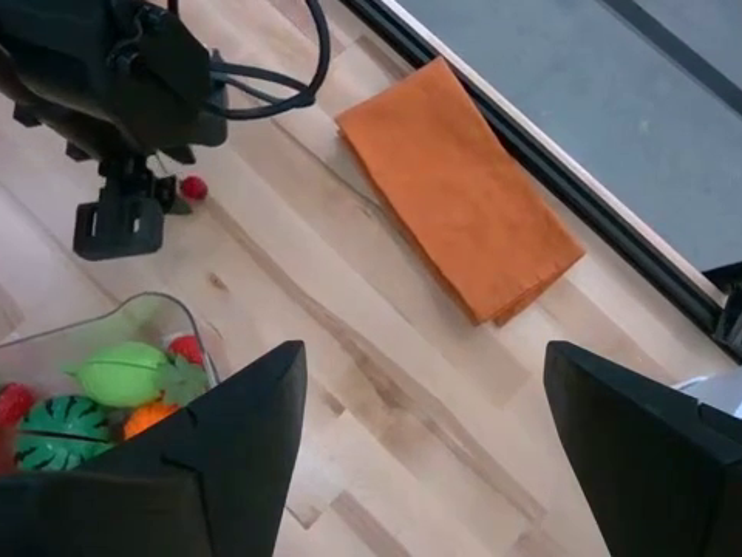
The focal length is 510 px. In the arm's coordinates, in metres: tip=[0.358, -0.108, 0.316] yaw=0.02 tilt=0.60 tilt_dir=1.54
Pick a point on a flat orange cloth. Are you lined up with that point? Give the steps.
Flat orange cloth: at (459, 186)
Going straight down, the gripper lands at: (394, 392)
Error right in the image ≈ 0.059 m
Error up in the image ≈ 0.184 m
Image right, in the arm's axes = (cos(yaw), sin(yaw)) = (cos(0.02), sin(0.02)) = (1.000, 0.020)
Image up, in the arm's axes = (-sin(yaw), cos(yaw)) = (-0.020, 1.000)
Move = error right · image right + error up · image up = 0.059 · (1.000, 0.020) + 0.184 · (-0.020, 1.000) = (0.055, 0.185) m
New position = tip + move = (0.358, -0.108) + (0.055, 0.185) = (0.413, 0.077) m
Distance to move = √(0.055² + 0.185²) = 0.193 m
Lined up (within 0.02 m)? 0.193 ≥ 0.02, so no
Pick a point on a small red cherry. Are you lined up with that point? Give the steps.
Small red cherry: at (190, 191)
Going straight down, the gripper lands at: (394, 392)
Error right in the image ≈ -0.180 m
Error up in the image ≈ 0.171 m
Image right, in the arm's axes = (cos(yaw), sin(yaw)) = (cos(0.02), sin(0.02)) = (1.000, 0.020)
Image up, in the arm's axes = (-sin(yaw), cos(yaw)) = (-0.020, 1.000)
Move = error right · image right + error up · image up = -0.180 · (1.000, 0.020) + 0.171 · (-0.020, 1.000) = (-0.183, 0.167) m
New position = tip + move = (0.358, -0.108) + (-0.183, 0.167) = (0.175, 0.059) m
Distance to move = √((-0.183)² + 0.167²) = 0.248 m
Lined up (within 0.02 m)? 0.248 ≥ 0.02, so no
